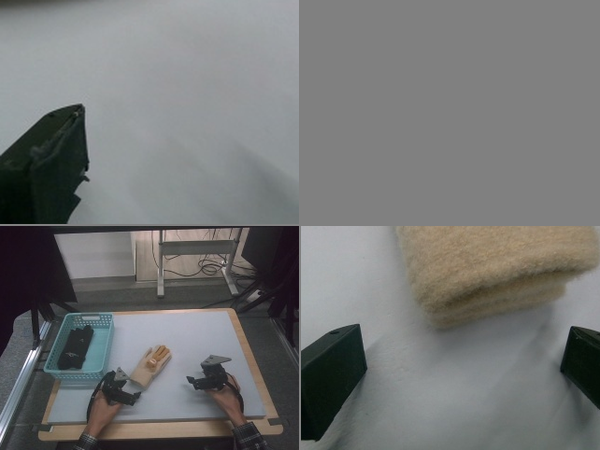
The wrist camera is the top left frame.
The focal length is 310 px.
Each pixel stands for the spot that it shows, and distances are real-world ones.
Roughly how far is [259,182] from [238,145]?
1.8 centimetres

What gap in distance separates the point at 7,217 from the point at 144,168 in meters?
0.068

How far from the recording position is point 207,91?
14.4 centimetres

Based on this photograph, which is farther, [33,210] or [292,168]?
[292,168]

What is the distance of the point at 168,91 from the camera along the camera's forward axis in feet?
0.480

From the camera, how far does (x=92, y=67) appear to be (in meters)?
0.157

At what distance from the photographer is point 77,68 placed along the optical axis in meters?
0.158

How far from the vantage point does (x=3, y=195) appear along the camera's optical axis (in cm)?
6.6

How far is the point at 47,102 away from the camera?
0.489 feet

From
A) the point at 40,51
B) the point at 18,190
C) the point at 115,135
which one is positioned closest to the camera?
the point at 18,190

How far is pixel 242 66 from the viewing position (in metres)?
0.150

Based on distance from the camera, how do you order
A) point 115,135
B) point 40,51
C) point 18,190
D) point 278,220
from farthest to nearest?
1. point 40,51
2. point 115,135
3. point 278,220
4. point 18,190

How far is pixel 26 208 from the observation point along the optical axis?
66 mm

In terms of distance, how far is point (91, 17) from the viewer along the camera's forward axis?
175mm

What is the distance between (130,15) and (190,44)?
4.0 centimetres

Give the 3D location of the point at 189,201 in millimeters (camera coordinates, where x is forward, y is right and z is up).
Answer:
(120, 16, -35)

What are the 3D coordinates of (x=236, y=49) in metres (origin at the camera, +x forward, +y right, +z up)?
(0.156, 0.045, 0.033)

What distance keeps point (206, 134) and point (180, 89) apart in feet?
0.084

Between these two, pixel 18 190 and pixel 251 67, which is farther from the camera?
pixel 251 67

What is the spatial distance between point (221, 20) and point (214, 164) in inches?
3.31

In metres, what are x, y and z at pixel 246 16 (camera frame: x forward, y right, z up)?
(0.167, 0.054, 0.054)

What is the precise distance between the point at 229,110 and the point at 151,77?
41 mm

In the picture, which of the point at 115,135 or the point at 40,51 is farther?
the point at 40,51
